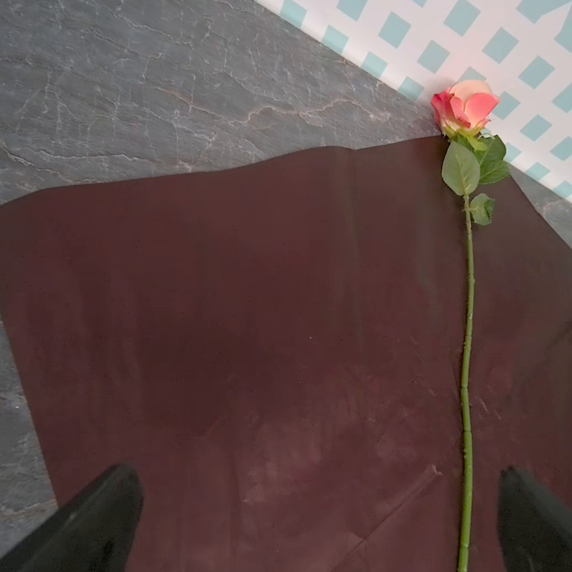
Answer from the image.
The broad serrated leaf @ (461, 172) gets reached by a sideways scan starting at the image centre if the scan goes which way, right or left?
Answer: right
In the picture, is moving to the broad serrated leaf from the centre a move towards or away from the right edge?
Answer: towards
